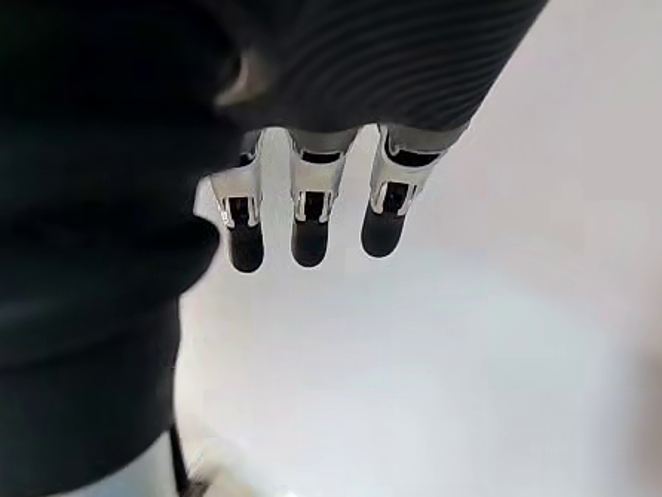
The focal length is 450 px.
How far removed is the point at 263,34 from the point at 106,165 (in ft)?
0.086

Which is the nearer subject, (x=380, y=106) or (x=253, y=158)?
(x=380, y=106)

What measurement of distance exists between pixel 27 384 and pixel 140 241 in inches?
0.98

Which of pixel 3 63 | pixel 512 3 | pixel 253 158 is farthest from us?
pixel 253 158

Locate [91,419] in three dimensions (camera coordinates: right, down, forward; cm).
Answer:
(-3.6, 2.6, 6.3)

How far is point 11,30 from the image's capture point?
43mm

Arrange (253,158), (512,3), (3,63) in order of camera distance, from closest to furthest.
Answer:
1. (3,63)
2. (512,3)
3. (253,158)

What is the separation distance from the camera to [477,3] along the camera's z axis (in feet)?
0.204

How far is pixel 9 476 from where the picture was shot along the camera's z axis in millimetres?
55

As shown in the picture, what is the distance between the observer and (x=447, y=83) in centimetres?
7.6

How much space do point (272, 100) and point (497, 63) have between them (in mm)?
36

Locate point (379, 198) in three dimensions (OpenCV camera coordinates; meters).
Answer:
(0.016, -0.016, 0.152)

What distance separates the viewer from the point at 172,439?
0.330 feet

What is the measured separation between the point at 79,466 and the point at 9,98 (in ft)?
0.168

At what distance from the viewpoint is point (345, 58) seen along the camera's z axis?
0.065 meters

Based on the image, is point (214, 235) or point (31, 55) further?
point (214, 235)

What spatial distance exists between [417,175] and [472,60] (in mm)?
66

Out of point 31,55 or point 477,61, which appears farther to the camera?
point 477,61

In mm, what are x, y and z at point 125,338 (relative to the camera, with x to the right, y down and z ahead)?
(-31, 13, 63)

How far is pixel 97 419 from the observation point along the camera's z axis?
0.064 metres

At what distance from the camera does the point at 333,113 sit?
0.079 meters

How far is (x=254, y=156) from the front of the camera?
108 mm

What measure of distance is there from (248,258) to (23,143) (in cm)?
12.2
